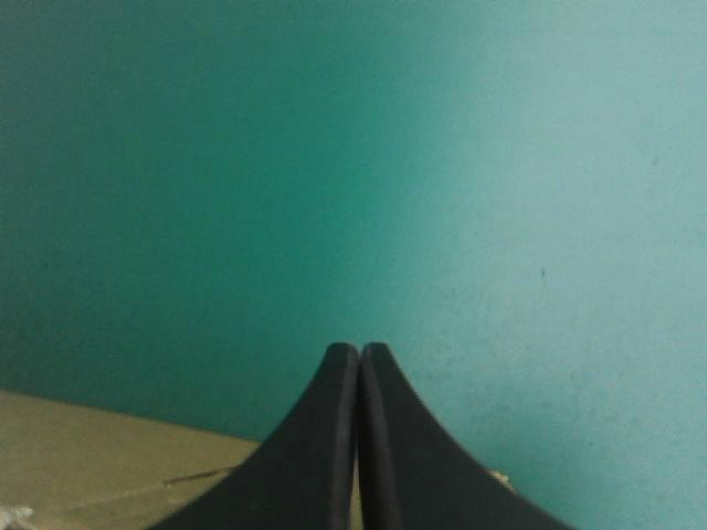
From where this photo was taken, how far away is the surface at (273, 293), in inches? Answer in JSON. -> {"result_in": 13.2}
Looking at this photo, what's the depth of the surface at (640, 120), in inches? Answer in JSON. -> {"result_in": 12.2}
What's the distance to the surface at (382, 30) from the camera position, in inches? Answer in JSON. -> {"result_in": 15.2}
Looking from the camera, how much further away is the surface at (435, 267) than the surface at (665, 375), in inches? Answer in JSON. -> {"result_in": 2.0}
Which lies at a shorter distance from the camera: the surface at (516, 351) or the surface at (272, 448)? Answer in JSON. -> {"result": "surface at (272, 448)"}
